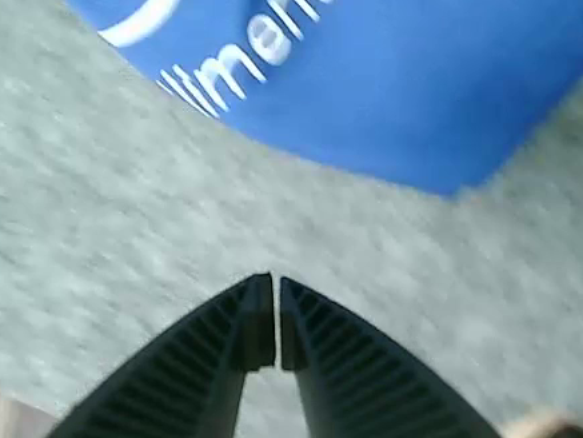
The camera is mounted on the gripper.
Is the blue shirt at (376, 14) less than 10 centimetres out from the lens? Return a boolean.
False
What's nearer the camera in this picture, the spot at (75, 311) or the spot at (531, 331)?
The spot at (531, 331)
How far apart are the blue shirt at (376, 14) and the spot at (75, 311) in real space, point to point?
Around 16.6 centimetres
